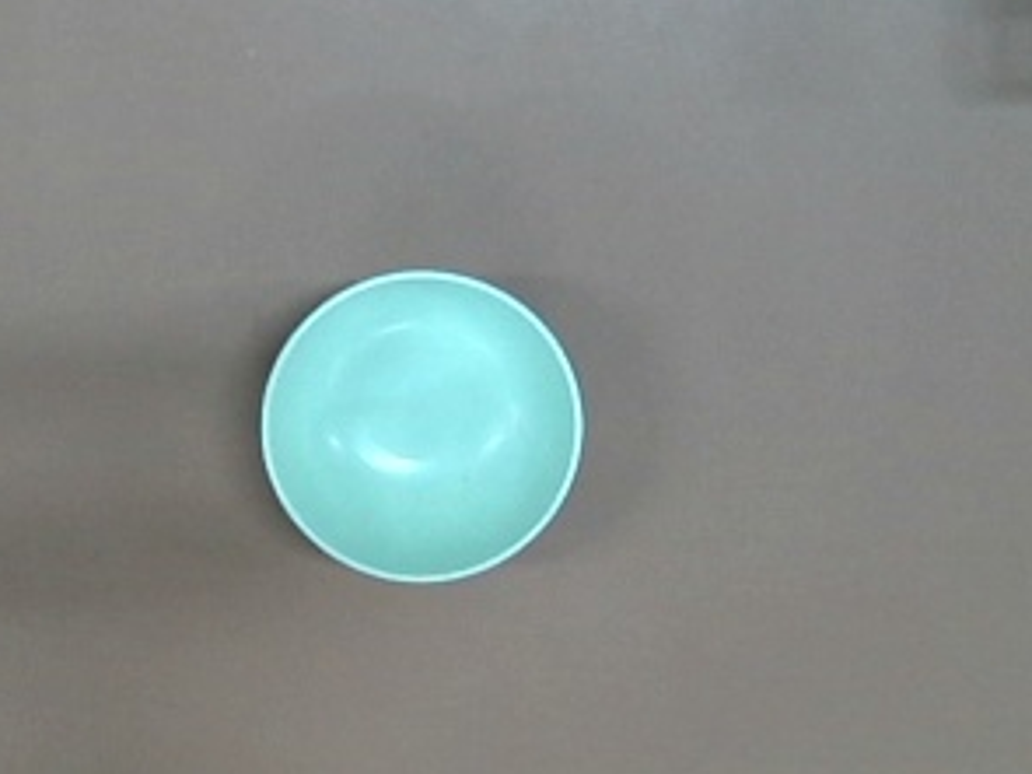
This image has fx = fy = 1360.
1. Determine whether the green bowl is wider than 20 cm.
No.
